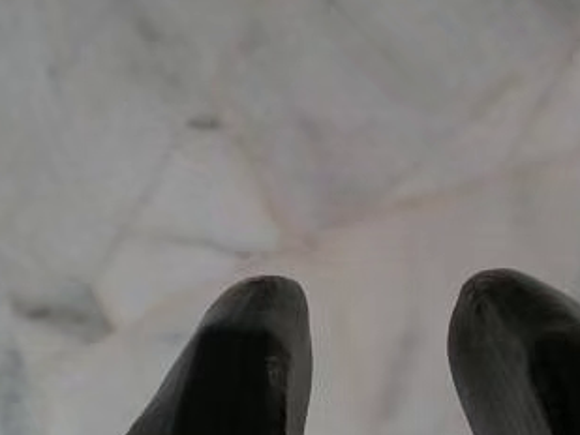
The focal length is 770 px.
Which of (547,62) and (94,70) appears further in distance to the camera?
(94,70)

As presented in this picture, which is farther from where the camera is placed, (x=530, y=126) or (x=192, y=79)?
(x=192, y=79)

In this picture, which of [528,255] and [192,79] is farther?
[192,79]

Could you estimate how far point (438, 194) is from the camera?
2.417 ft

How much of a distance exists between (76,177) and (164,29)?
18.9 cm

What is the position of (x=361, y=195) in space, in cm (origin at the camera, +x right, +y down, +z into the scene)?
(7.1, -2.1, 76.0)

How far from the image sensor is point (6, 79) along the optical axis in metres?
0.895

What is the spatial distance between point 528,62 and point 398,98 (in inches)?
5.17

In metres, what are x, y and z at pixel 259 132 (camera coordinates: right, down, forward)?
(-0.031, -0.088, 0.809)

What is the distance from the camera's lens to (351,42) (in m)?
0.812

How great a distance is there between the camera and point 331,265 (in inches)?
29.47

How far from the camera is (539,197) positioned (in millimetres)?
708

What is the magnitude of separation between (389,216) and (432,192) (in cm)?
4.8

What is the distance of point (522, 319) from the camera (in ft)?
0.255

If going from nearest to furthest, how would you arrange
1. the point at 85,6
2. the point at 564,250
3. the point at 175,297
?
the point at 564,250
the point at 175,297
the point at 85,6

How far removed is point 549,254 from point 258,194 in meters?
0.293

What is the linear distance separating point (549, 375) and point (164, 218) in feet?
2.502

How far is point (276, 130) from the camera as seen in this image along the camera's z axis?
80.5 cm

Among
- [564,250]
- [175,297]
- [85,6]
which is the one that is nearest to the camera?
[564,250]

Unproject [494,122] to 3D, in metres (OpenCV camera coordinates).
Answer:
(0.199, -0.092, 0.742)

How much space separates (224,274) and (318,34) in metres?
0.273

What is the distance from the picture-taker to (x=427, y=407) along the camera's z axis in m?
0.689

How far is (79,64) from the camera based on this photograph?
0.877 metres
